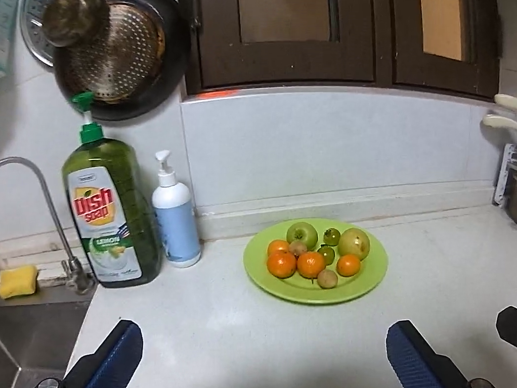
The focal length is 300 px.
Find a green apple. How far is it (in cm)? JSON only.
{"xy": [302, 232], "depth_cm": 46.8}
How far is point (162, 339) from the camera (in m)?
0.351
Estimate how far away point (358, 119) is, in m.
0.492
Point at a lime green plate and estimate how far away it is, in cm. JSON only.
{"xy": [296, 288], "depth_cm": 40.5}
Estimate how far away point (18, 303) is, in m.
0.429
